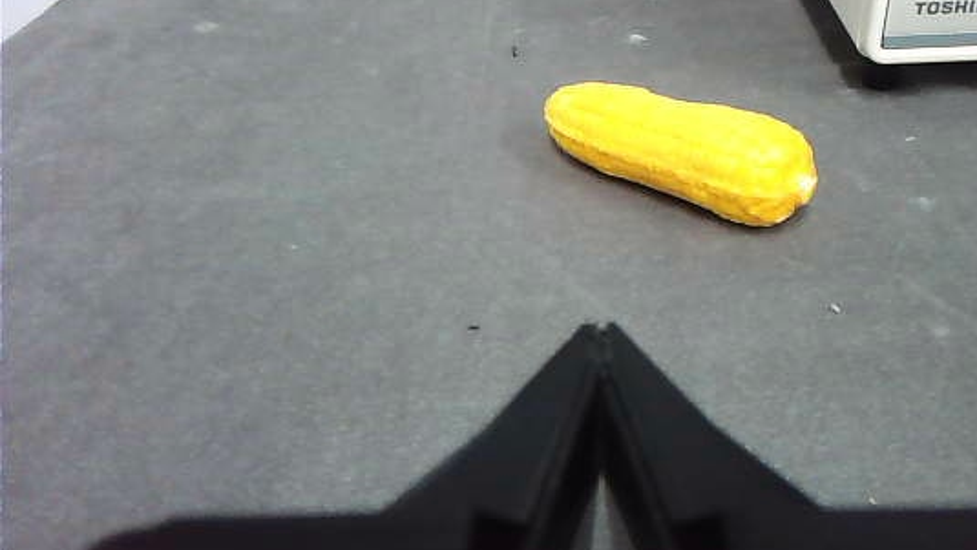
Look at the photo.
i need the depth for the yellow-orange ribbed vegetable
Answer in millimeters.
Approximately 327 mm
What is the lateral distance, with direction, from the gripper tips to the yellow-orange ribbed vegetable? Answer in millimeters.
Right 55 mm
